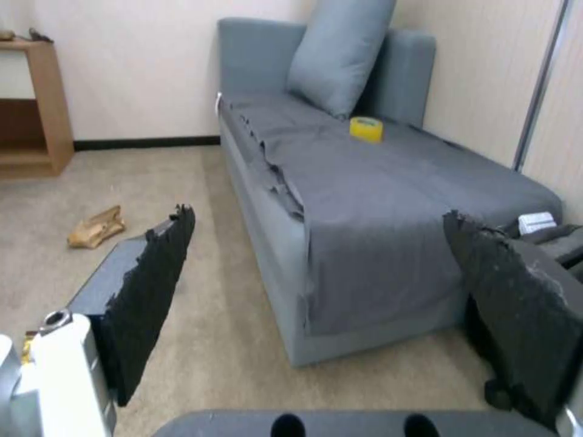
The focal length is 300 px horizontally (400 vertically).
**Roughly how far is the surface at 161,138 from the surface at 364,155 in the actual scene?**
About 1.397 m

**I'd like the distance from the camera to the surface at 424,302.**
About 0.697 m

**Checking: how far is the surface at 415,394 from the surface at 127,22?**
About 1.850 m

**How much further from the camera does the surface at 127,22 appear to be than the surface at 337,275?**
About 1.014 m

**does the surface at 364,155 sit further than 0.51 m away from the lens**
Yes

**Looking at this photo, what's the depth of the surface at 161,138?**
About 1.821 m

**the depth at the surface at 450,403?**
About 0.673 m

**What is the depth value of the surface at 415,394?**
About 0.689 m

